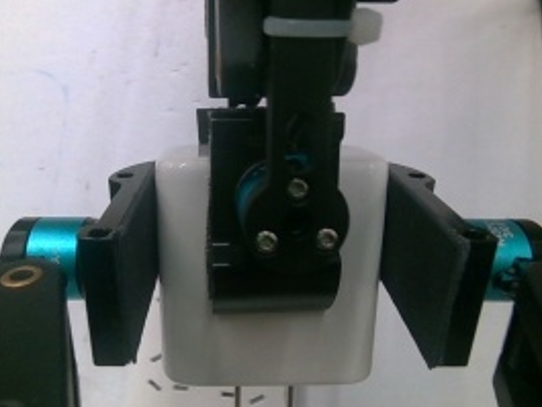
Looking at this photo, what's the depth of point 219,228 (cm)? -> 9.2 centimetres.
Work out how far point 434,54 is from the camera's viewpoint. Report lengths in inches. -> 11.2 inches.
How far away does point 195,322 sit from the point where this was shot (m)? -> 0.107 metres.
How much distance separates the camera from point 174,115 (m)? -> 0.297 metres.
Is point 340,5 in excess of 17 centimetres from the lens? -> No.
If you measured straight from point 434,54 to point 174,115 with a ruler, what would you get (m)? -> 0.171 metres.
